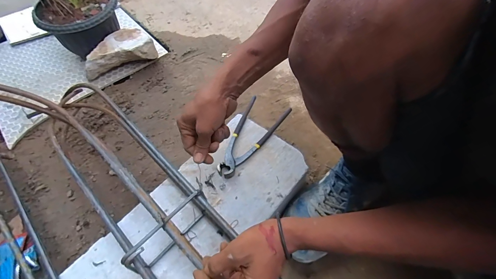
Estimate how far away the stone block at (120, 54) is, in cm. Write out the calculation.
Endpoints: (85, 63), (153, 40)
Real size: about 20.8 cm
Size in the image = sqrt((153 - 85)^2 + (63 - 40)^2) = 72 px
Focal length: about 260 px
Depth = focal length * real size / size in the image = 260 * 20.8 / 72 = 75.1 cm
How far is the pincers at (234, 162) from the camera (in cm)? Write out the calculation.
Endpoints: (285, 111), (231, 177)
Real size: about 17.8 cm
Size in the image = sqrt((285 - 231)^2 + (177 - 111)^2) = 85 px
Depth = focal length * real size / size in the image = 260 * 17.8 / 85 = 54.4 cm
